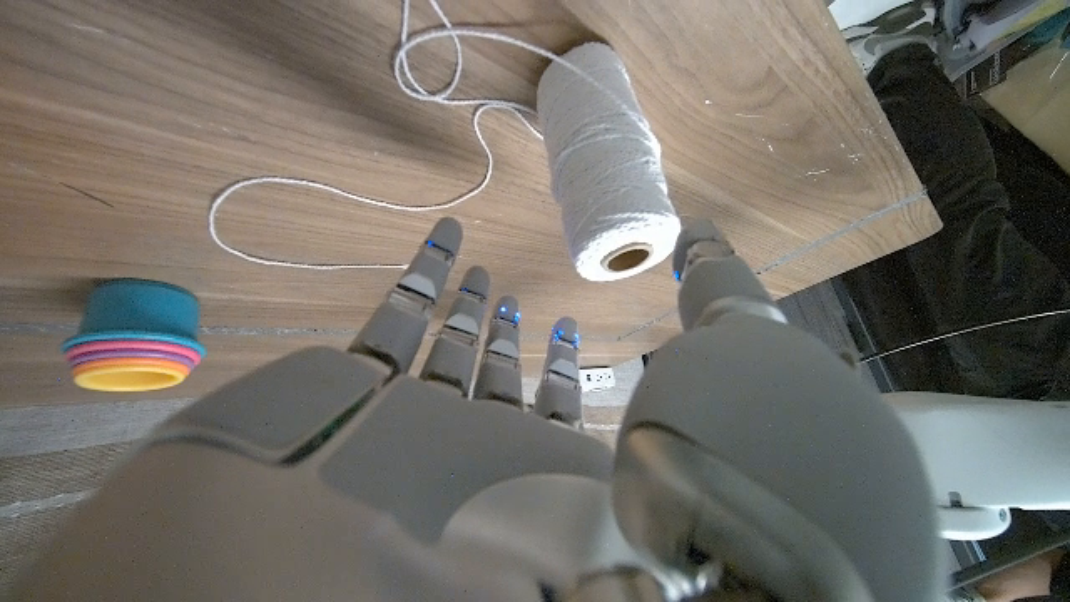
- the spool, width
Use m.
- 0.051 meters.
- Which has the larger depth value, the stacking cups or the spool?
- The stacking cups.
